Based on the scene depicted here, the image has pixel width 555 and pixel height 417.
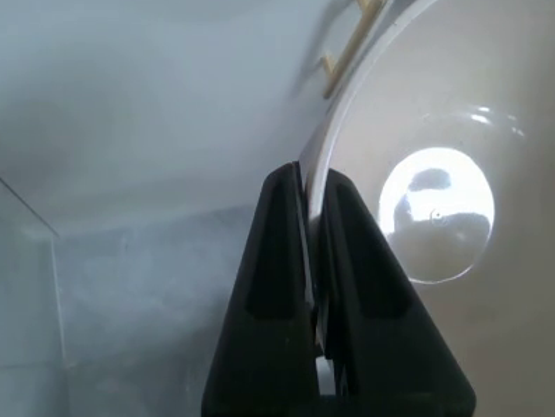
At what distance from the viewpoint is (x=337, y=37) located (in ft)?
1.29

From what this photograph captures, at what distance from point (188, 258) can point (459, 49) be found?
2.759ft

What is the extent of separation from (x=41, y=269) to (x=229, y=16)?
0.64 meters

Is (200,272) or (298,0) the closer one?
(298,0)

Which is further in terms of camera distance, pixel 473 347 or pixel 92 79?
pixel 92 79

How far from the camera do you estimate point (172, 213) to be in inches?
32.61

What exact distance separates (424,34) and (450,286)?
0.10 meters

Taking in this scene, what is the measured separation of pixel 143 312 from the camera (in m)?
0.89

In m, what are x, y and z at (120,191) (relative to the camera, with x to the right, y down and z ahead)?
(-0.219, -0.025, 0.639)

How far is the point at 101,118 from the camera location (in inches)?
16.69

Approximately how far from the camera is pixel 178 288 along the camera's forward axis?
913 mm

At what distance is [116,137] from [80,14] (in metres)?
0.20

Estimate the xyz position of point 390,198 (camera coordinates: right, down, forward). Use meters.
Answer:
(0.042, -0.004, 0.171)

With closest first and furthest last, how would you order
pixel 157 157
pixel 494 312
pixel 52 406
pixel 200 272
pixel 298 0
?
pixel 494 312
pixel 298 0
pixel 157 157
pixel 52 406
pixel 200 272

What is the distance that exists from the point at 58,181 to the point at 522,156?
0.52m

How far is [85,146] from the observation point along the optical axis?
472mm

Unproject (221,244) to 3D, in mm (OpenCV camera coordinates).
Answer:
(-115, 74, 955)

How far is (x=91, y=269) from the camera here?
883 millimetres

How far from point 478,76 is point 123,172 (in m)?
0.49

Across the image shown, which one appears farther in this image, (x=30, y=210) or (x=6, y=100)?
(x=30, y=210)

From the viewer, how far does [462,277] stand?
177mm

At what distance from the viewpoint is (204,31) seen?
0.34m

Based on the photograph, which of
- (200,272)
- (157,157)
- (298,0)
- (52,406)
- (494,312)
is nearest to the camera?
(494,312)
